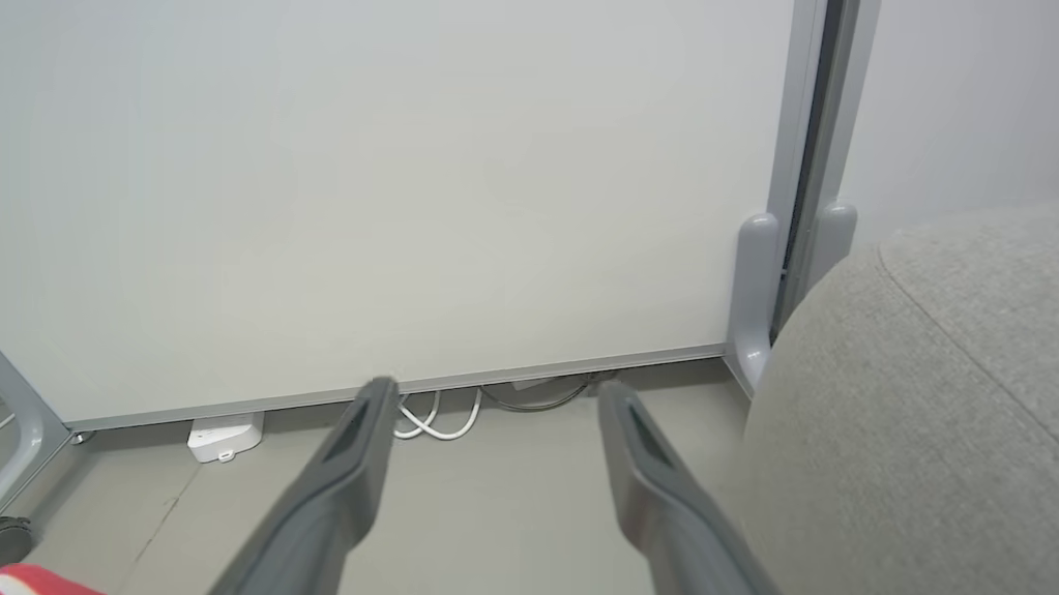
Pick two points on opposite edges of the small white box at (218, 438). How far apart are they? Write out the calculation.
Physical size ≈ 9.9 cm
Endpoints: (188, 442), (261, 434)
Size in the image = √((261 - 188)² + (442 - 434)²) = 73 px
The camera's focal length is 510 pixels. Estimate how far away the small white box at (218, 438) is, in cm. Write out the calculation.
Depth = focal length × physical size / size in the image = 510 × 9.9 / 73 = 69.2 cm
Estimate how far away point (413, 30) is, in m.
0.420
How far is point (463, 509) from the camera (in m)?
0.581
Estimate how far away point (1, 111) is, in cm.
45.2
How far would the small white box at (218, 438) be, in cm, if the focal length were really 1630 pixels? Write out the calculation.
Depth = focal length × physical size / size in the image = 1630 × 9.9 / 73 = 221.1 cm
